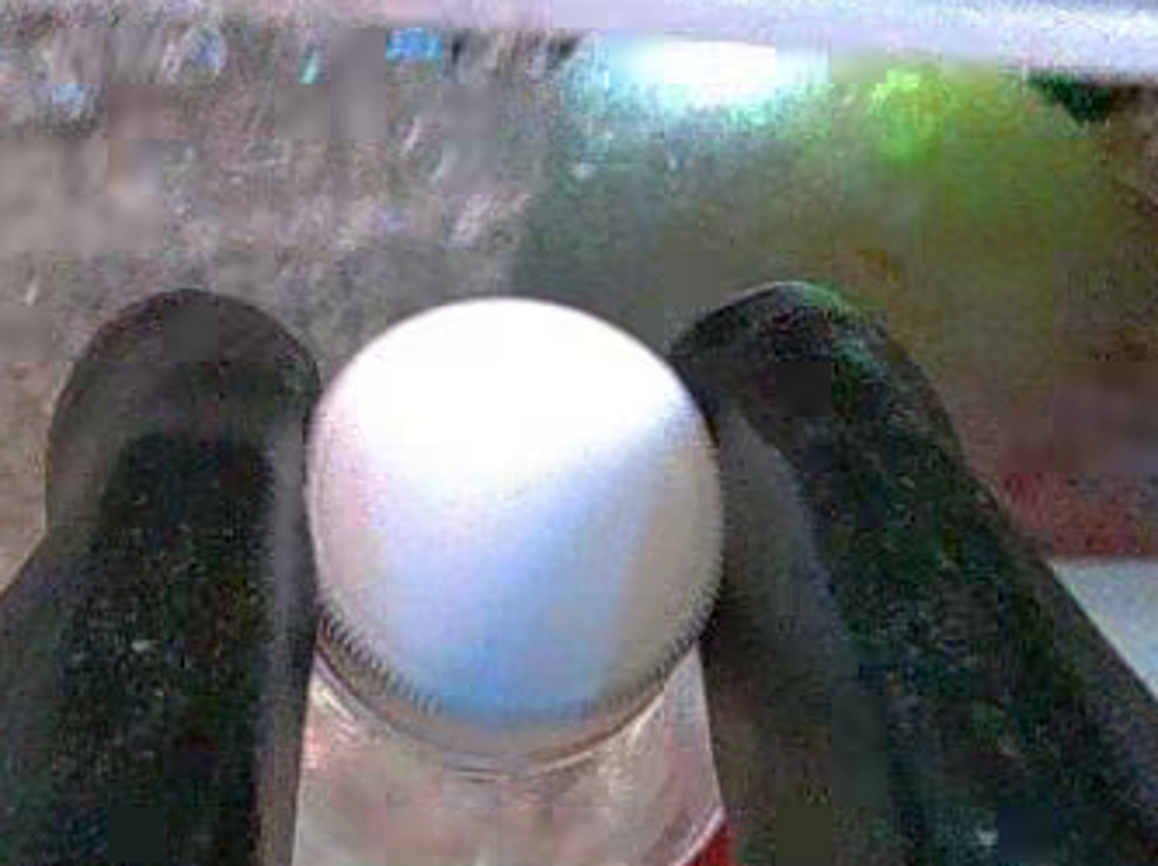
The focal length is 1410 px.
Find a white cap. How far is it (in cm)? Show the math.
Pixel: (512, 471)
Endpoints: (512, 300), (512, 752)
Size in pixels = 752 - 300 = 452 px
Physical size ≈ 2.8 cm
Distance = focal length * physical size / size in pixels = 1410 * 2.8 / 452 = 8.7 cm
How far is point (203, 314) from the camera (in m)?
0.095
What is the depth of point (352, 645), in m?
0.083
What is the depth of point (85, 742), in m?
0.059
